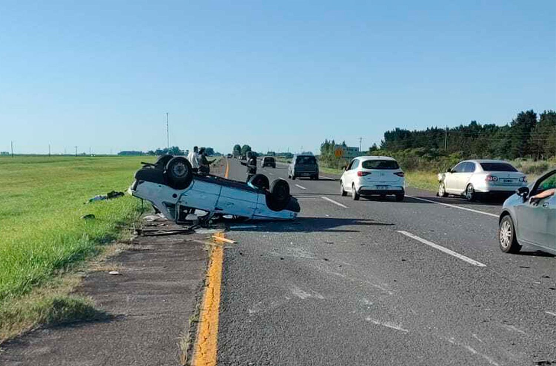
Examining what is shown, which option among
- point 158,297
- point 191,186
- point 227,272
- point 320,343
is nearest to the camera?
point 320,343

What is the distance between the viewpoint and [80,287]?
6.89 meters

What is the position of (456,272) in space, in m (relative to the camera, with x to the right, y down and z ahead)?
(2.49, 1.25, 7.96)

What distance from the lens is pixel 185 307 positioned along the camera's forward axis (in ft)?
19.8

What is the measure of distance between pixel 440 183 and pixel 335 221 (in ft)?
36.1

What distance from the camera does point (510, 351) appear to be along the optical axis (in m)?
4.77

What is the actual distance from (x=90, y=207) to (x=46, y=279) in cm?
993

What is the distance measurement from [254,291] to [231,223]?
652 cm

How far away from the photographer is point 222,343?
4.91 meters

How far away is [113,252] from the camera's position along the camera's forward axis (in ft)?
31.0

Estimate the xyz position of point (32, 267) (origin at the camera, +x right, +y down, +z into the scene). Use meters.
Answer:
(-3.27, 1.12, 7.59)

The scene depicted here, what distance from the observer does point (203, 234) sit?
11609 millimetres

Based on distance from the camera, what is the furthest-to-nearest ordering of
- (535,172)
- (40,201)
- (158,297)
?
(535,172) → (40,201) → (158,297)

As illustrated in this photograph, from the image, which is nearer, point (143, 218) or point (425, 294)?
point (425, 294)

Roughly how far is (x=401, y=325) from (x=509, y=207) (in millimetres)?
4989

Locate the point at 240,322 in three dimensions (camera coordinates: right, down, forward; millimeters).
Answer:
(-366, 1363, 5547)

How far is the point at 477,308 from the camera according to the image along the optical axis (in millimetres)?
6109

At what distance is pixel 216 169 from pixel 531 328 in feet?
170

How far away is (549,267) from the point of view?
8.38 metres

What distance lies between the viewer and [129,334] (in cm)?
516

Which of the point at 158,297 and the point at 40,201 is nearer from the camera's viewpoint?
the point at 158,297

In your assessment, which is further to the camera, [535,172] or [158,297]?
[535,172]

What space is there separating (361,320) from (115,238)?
6.67 meters
